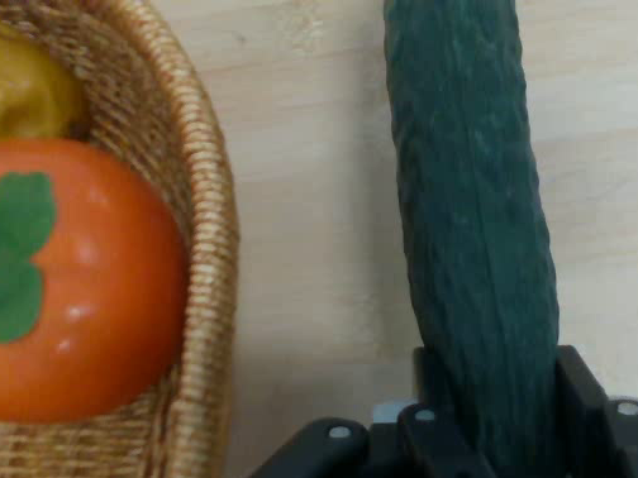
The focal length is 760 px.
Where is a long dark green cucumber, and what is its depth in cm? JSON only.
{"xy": [472, 220], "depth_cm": 17.9}
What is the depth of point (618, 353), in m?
0.24
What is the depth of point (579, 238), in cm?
25.6
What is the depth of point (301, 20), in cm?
29.2
